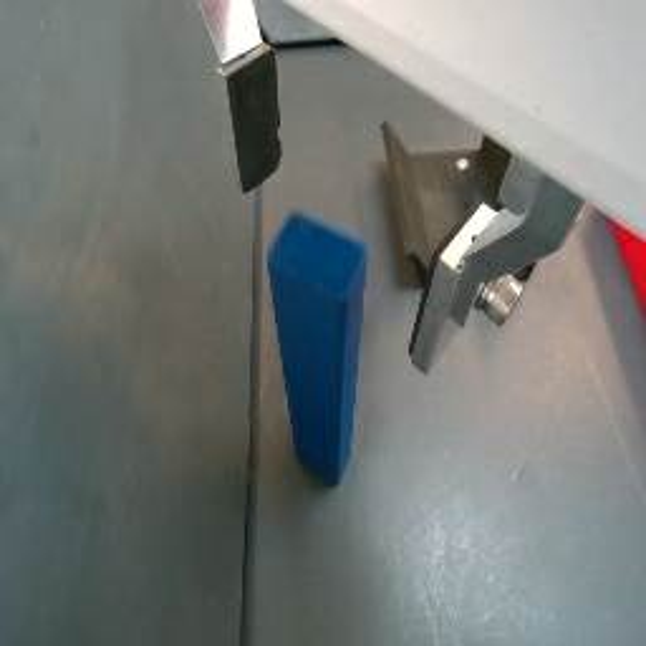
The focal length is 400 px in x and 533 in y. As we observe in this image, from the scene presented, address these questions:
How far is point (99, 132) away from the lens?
26.1cm

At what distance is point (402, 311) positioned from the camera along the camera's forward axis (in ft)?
1.02

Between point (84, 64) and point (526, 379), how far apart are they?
35.4 cm

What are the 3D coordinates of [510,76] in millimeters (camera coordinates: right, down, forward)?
(33, -31, 65)

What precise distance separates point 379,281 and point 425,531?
0.15m

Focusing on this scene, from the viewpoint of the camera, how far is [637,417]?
0.872 ft

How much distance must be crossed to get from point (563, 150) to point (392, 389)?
0.23m

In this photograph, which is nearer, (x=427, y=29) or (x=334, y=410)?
(x=427, y=29)

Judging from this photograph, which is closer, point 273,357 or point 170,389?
point 170,389

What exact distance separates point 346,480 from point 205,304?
5.16 inches

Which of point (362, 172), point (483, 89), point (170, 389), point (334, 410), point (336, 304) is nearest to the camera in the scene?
point (483, 89)

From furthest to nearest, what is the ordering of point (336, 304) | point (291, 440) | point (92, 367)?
point (291, 440), point (92, 367), point (336, 304)

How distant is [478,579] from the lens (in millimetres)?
228

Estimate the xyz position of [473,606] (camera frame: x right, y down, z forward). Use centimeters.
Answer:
(8.9, 12.1, 22.2)

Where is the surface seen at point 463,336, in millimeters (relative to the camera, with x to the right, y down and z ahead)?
(112, 8, 299)

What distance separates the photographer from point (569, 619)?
217 mm

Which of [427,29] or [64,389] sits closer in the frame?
[427,29]

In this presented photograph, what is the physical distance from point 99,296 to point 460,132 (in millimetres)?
355

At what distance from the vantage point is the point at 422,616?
221mm

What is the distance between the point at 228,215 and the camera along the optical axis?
32.3 cm

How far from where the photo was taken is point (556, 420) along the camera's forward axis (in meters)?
0.27

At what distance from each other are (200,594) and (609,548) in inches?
9.29

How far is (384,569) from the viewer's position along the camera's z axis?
23.2cm
